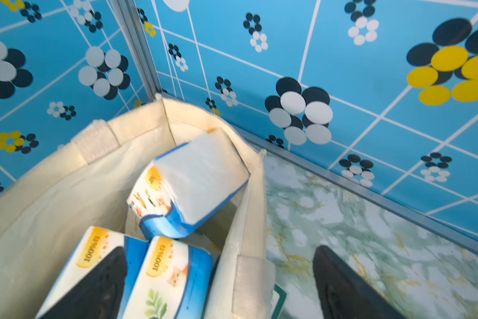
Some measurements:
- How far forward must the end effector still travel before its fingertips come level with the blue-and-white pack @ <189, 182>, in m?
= 0.097
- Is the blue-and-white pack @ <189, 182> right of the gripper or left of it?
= left
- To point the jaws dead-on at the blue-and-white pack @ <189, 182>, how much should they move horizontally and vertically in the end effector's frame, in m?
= left 0.025 and down 0.035
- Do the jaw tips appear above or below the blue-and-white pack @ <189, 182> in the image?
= below
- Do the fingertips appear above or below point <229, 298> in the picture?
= above
